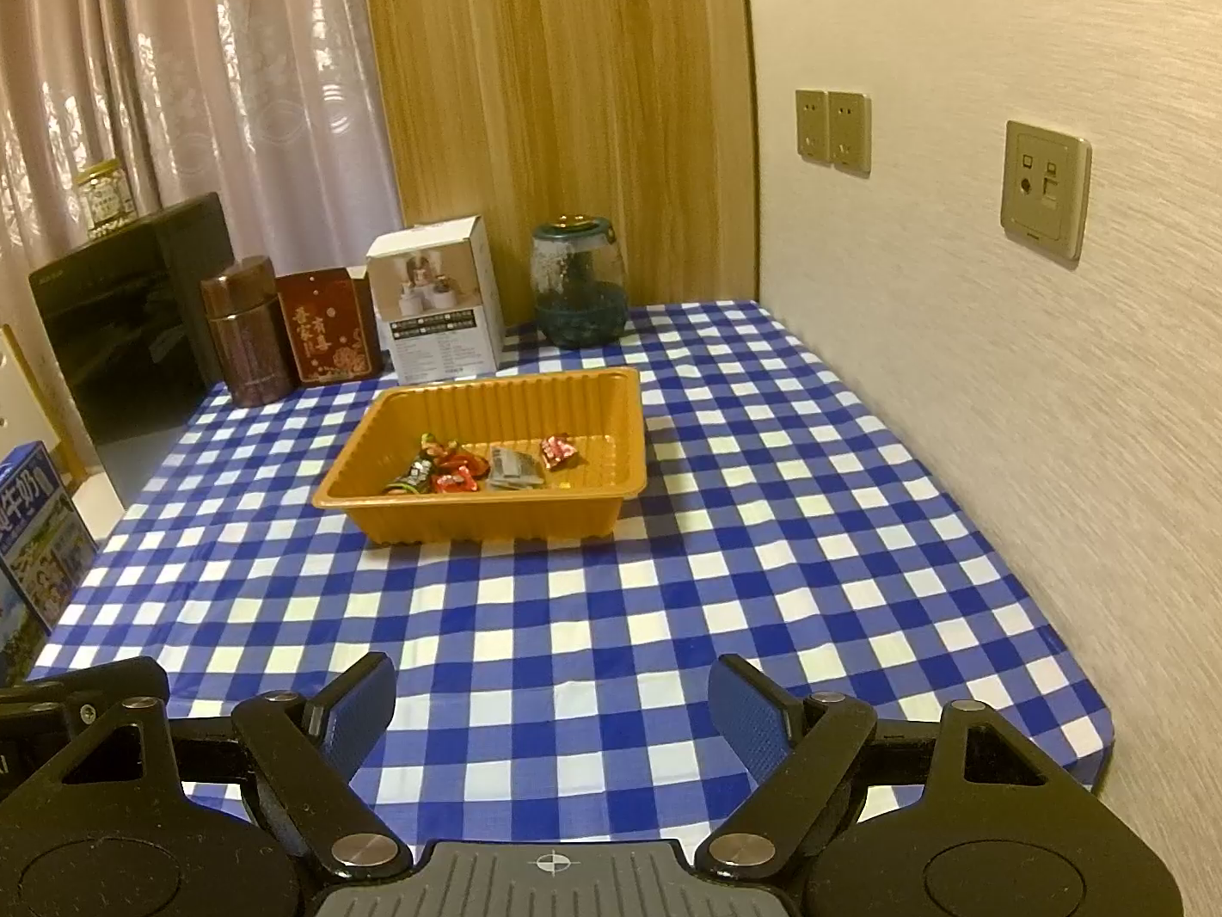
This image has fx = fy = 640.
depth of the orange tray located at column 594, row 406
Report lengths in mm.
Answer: 644 mm
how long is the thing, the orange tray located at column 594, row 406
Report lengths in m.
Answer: 0.276 m
